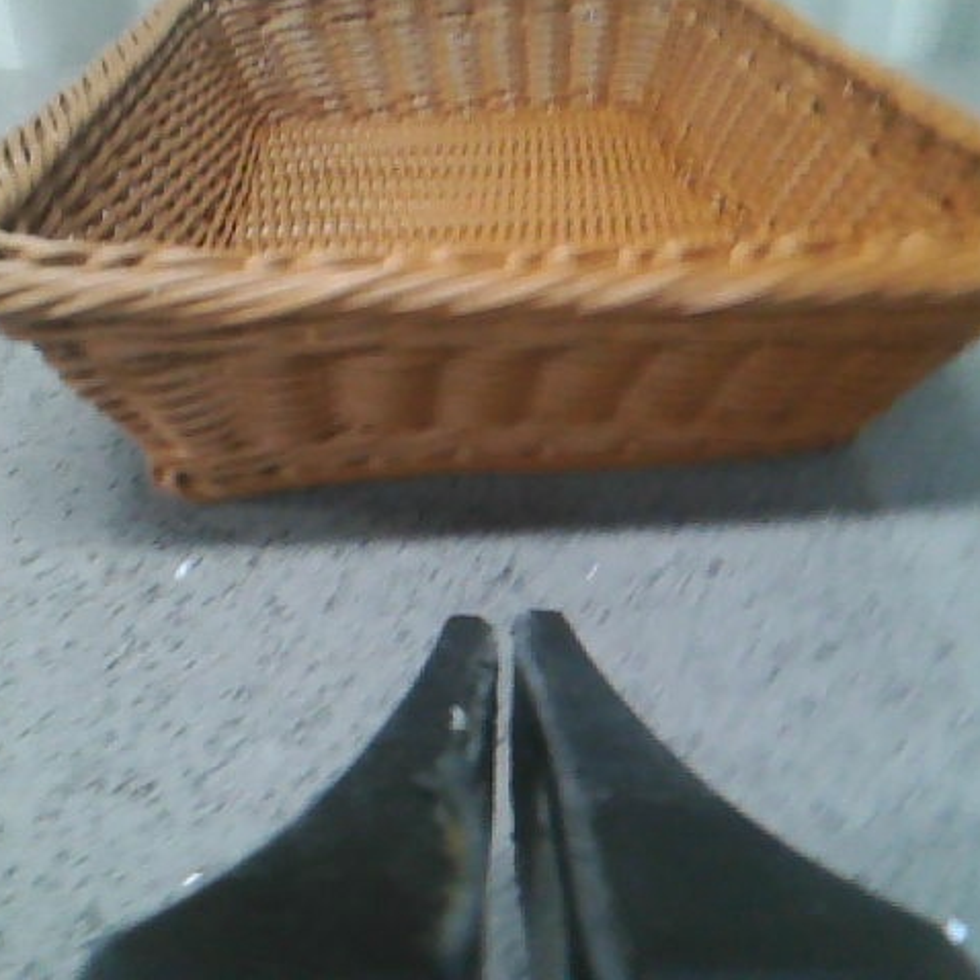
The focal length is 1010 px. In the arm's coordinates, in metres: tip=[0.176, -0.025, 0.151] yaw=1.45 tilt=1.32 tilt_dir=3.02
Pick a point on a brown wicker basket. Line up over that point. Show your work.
Brown wicker basket: at (521, 363)
Going straight down, the gripper lands at: (475, 964)
Offset right in the picture ≈ 0.006 m
Offset up in the picture ≈ 0.098 m
Picture right, in the arm's axes = (cos(yaw), sin(yaw)) = (cos(1.45), sin(1.45)) = (0.121, 0.993)
Picture up, in the arm's axes = (-sin(yaw), cos(yaw)) = (-0.993, 0.121)
Move = offset right · picture right + offset up · picture up = 0.006 · (0.121, 0.993) + 0.098 · (-0.993, 0.121) = (-0.097, 0.018) m
New position = tip + move = (0.176, -0.025) + (-0.097, 0.018) = (0.079, -0.007) m
Distance to move = √((-0.097)² + 0.018²) = 0.099 m
Lined up to begin with (within 0.02 m)? 0.099 ≥ 0.02, so no
